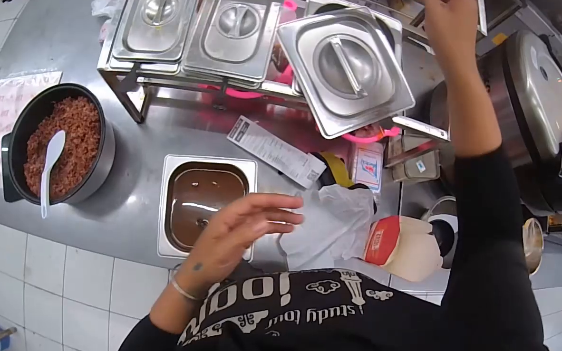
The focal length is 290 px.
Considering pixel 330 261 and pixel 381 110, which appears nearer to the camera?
pixel 381 110

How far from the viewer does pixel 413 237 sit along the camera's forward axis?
21.90 inches

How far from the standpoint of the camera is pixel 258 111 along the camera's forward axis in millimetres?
712

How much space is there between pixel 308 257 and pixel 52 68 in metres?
0.796

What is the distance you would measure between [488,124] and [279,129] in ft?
1.727

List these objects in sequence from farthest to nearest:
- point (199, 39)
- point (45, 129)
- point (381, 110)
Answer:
point (45, 129), point (381, 110), point (199, 39)

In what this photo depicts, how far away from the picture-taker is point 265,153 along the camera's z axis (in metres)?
0.587

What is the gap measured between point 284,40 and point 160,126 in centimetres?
35.0

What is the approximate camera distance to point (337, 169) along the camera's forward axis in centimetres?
60.6

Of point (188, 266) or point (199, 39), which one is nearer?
point (188, 266)

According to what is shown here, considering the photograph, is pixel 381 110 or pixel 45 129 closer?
pixel 381 110

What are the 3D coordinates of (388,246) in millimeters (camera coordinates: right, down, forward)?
(195, 126, 491)

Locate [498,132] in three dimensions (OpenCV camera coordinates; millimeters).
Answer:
(252, -54, 266)

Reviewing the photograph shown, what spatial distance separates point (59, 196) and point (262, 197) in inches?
16.04

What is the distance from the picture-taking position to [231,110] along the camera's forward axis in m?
0.710

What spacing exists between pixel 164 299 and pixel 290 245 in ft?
0.966

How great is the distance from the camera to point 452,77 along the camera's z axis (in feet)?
0.881

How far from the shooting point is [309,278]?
31.6 cm

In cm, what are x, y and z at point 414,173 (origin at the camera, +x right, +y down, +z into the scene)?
(29.9, -0.8, 60.4)

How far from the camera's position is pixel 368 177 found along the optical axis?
24.41 inches

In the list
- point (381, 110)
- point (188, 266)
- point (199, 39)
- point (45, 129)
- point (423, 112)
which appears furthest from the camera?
point (423, 112)

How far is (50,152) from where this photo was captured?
1.506ft

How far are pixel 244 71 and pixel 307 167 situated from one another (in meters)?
0.260
